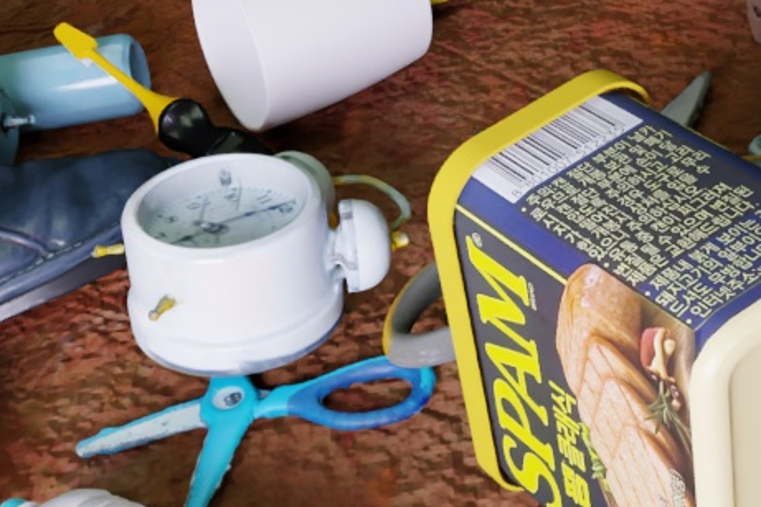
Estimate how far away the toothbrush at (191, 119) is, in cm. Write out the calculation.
Edge pixels: (57, 39), (334, 192)
Actual size across the view ≈ 14.0 cm
Size in pixels = √((334 − 57)² + (192 − 39)²) = 316 px
Focal length ≈ 1510 px
Depth = focal length × actual size / size in pixels = 1510 × 14.0 / 316 = 66.9 cm
